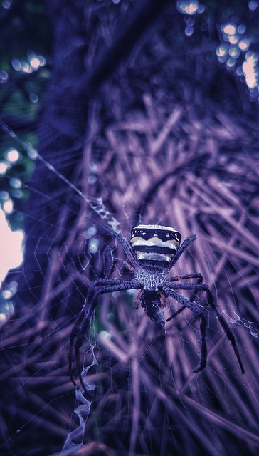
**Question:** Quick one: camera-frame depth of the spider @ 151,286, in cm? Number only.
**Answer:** 6.3

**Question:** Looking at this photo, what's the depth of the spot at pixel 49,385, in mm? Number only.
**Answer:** 59

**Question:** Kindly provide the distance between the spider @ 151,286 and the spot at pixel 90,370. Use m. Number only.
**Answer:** 0.021

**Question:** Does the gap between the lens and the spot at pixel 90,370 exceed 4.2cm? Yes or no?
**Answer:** yes

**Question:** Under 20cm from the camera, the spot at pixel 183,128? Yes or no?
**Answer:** yes

